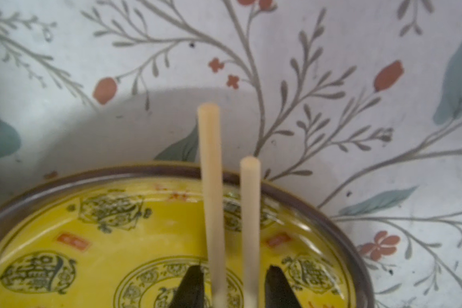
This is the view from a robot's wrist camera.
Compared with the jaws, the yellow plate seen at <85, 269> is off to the left.
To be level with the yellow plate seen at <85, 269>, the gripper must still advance 6 millimeters.
